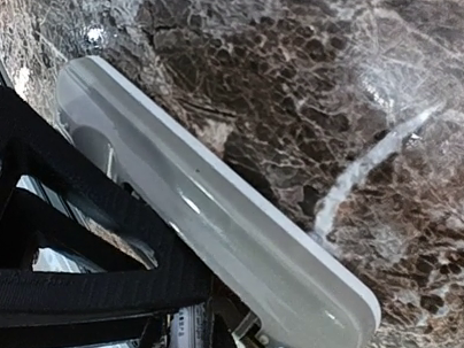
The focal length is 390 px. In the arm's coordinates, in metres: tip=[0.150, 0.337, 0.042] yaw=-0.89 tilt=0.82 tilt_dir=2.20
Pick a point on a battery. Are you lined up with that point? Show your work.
Battery: pixel (188, 346)
Spot straight below the gripper: (185, 331)
Error right in the picture: about 0.006 m
Error up in the picture: about 0.004 m
Picture right, in the arm's axes = (cos(yaw), sin(yaw)) = (cos(-0.89), sin(-0.89)) = (0.629, -0.777)
Picture up, in the arm's axes = (-sin(yaw), cos(yaw)) = (0.777, 0.629)
Move = error right * picture right + error up * picture up = 0.006 * (0.629, -0.777) + 0.004 * (0.777, 0.629) = (0.007, -0.002) m
New position = tip + move = (0.150, 0.337) + (0.007, -0.002) = (0.157, 0.335) m
Distance to move = sqrt(0.007^2 + (-0.002)^2) = 0.007 m
Lined up (within 0.02 m)? 0.007 < 0.02, so yes
